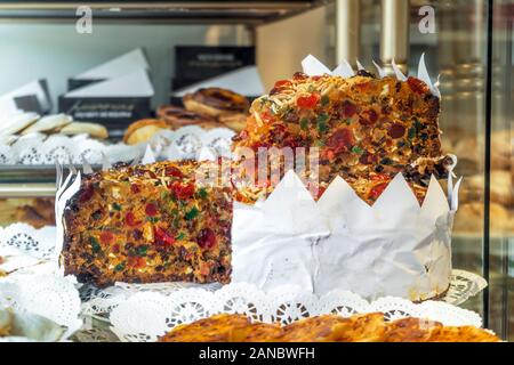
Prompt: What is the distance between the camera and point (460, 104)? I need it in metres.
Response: 1.672 metres

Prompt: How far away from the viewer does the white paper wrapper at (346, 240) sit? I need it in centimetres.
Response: 150.0 centimetres

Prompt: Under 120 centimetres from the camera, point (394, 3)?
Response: no

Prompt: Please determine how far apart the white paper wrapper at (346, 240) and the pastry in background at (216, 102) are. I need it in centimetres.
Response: 79.5 centimetres

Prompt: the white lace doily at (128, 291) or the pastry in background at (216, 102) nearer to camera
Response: the white lace doily

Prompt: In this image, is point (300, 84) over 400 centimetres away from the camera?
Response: no

